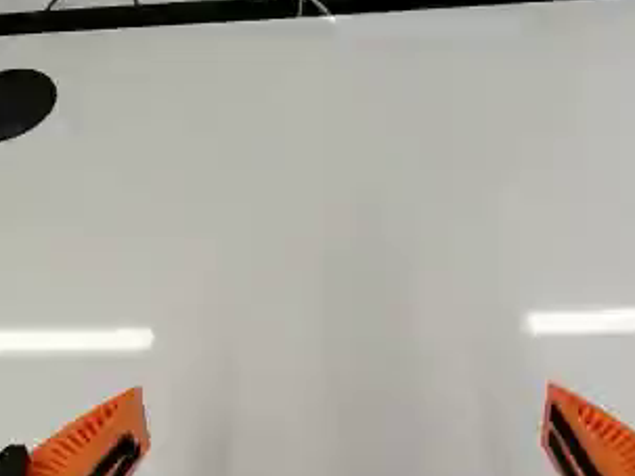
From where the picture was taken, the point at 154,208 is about 15 in away.
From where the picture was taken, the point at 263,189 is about 15 in away.
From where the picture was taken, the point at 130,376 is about 12 in away.
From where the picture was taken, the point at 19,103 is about 18 in away.
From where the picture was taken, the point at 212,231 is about 14 in away.
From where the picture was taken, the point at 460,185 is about 15 in away.
